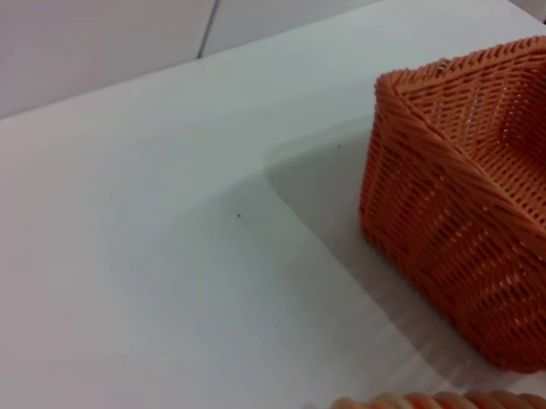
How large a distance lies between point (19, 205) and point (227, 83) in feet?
0.619

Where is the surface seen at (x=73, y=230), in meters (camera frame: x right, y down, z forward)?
(-0.100, 0.013, 0.267)

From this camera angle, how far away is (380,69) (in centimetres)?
50.9

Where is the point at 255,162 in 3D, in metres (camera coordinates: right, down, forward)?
(-0.012, -0.028, 0.352)

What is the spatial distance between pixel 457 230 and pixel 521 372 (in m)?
0.096

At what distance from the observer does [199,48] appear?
16.08 inches

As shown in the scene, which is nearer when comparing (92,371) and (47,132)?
(92,371)

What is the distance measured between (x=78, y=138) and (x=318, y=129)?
176 millimetres

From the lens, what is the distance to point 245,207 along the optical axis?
32.1cm

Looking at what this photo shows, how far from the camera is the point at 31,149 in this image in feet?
0.960

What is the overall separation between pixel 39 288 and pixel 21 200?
0.053 metres

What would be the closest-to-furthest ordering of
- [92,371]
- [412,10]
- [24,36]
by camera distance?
[92,371]
[24,36]
[412,10]

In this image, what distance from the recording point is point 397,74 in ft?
0.993

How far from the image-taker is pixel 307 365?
263 mm

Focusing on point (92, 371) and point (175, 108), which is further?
point (175, 108)

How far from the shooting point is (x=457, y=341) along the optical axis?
31.0 cm

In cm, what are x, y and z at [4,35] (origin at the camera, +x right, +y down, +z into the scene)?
(-14.1, -8.9, 28.2)

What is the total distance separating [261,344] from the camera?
0.262m

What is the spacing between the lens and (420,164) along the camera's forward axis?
270 millimetres

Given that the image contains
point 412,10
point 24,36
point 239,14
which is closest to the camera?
point 24,36

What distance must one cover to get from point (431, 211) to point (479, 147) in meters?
0.199

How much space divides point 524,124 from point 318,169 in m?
0.228

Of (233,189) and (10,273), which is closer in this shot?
(10,273)
